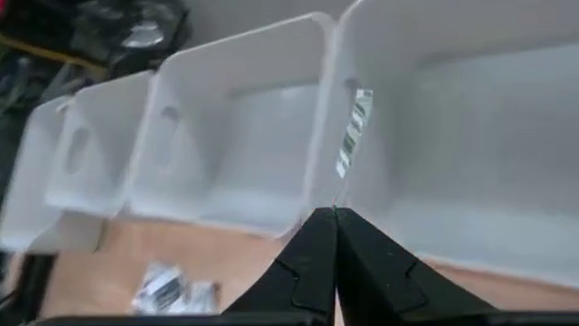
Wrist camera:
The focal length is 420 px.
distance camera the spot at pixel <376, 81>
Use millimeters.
~254 mm
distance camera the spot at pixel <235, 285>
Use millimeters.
~350 mm
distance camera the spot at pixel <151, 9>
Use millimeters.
~2079 mm
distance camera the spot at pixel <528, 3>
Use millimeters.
~193 mm
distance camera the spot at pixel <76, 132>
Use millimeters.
~499 mm
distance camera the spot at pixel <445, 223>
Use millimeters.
~243 mm
